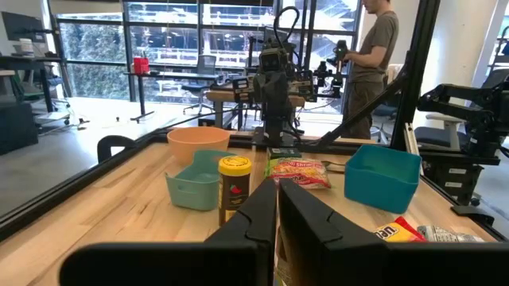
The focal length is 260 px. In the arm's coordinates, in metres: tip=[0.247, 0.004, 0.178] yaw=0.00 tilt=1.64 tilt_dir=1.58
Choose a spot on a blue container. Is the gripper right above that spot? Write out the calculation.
Blue container: at (193, 187)
Where the gripper would land: below the picture
Gap right in the picture ≈ -0.108 m
Gap up in the picture ≈ 0.285 m
Picture right, in the arm's axes = (cos(yaw), sin(yaw)) = (cos(0.00), sin(0.00)) = (1.000, 0.000)
Picture up, in the arm's axes = (-sin(yaw), cos(yaw)) = (0.000, 1.000)
Move = gap right × picture right + gap up × picture up = -0.108 × (1.000, 0.000) + 0.285 × (0.000, 1.000) = (-0.108, 0.285) m
Goal = tip + move = (0.247, 0.004) + (-0.108, 0.285) = (0.139, 0.289) m
Distance to move = √((-0.108)² + 0.285²) = 0.305 m
Lined up (within 0.02 m)? 0.305 ≥ 0.02, so no
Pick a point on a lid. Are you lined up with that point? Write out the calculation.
Lid: at (234, 164)
Where the gripper would land: below the picture
Gap right in the picture ≈ -0.039 m
Gap up in the picture ≈ 0.245 m
Picture right, in the arm's axes = (cos(yaw), sin(yaw)) = (cos(0.00), sin(0.00)) = (1.000, 0.000)
Picture up, in the arm's axes = (-sin(yaw), cos(yaw)) = (0.000, 1.000)
Move = gap right × picture right + gap up × picture up = -0.039 × (1.000, 0.000) + 0.245 × (0.000, 1.000) = (-0.039, 0.245) m
Goal = tip + move = (0.247, 0.004) + (-0.039, 0.245) = (0.208, 0.249) m
Distance to move = √((-0.039)² + 0.245²) = 0.248 m
Lined up (within 0.02 m)? 0.248 ≥ 0.02, so no
